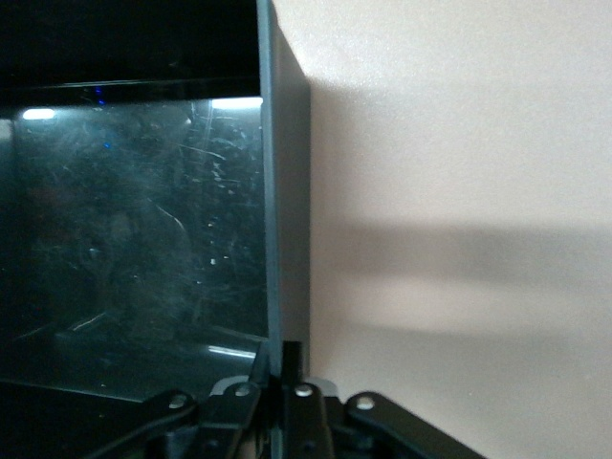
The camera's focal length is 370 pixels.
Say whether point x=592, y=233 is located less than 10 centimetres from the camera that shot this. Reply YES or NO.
NO
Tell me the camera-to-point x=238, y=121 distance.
About 21.3 centimetres
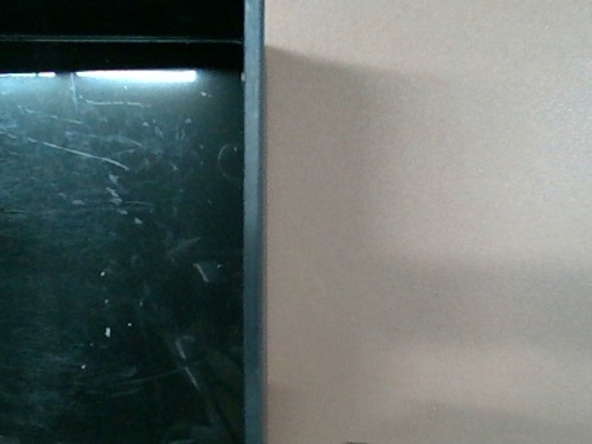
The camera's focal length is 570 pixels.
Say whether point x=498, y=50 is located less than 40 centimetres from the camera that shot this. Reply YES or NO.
YES
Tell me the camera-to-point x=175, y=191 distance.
About 21.7 centimetres
